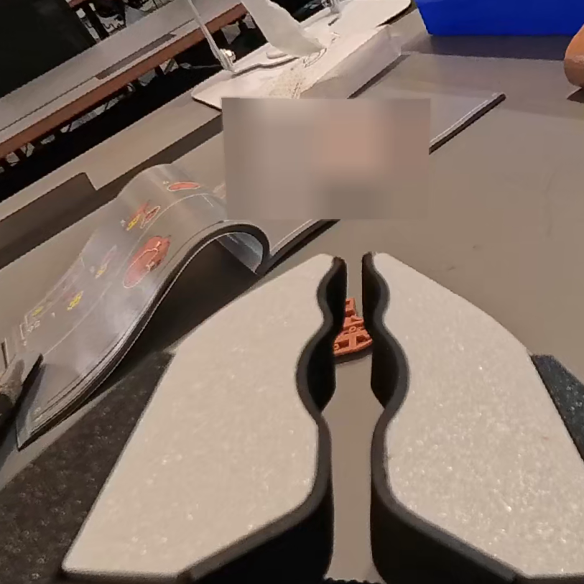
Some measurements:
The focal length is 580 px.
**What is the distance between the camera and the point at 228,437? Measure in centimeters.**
8.0 centimeters

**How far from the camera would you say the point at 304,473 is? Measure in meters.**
0.074 meters

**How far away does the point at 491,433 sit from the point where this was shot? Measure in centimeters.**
7.7 centimeters

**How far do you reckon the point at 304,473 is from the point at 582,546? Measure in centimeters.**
3.4 centimeters

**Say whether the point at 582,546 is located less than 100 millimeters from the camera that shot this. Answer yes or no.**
yes

